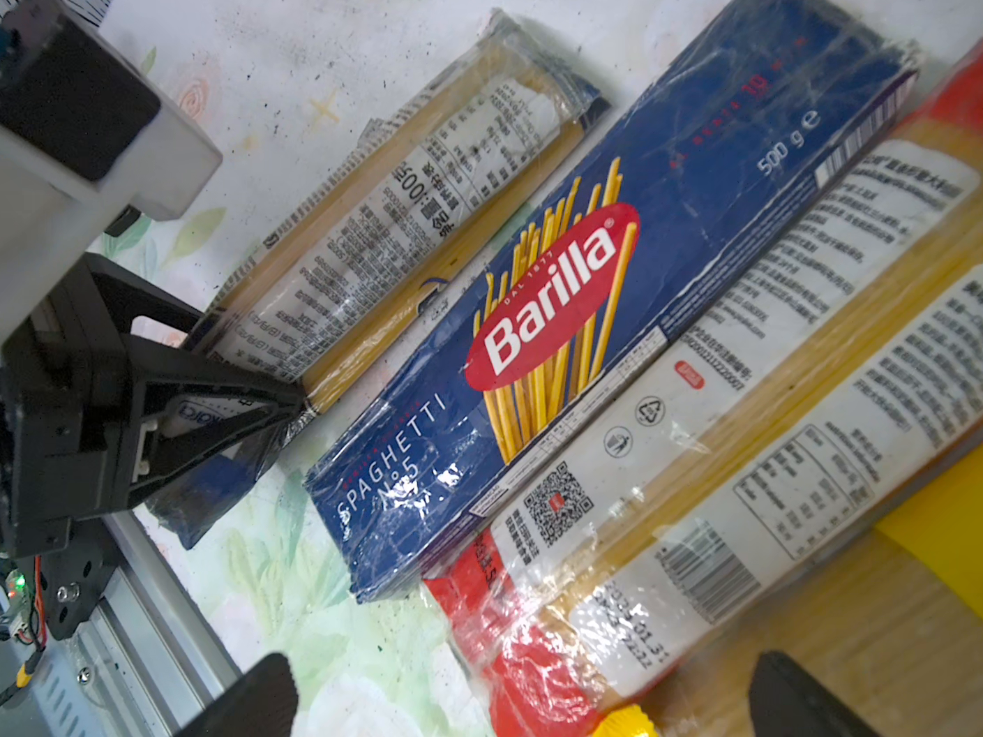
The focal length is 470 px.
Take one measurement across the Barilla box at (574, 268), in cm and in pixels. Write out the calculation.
Actual span ≈ 7.1 cm
Edges: (527, 224), (661, 350)
Span in the image = √((661 − 527)² + (350 − 224)²) = 184 px
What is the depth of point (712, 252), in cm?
16.2
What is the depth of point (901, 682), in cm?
13.0
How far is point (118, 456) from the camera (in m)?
0.171
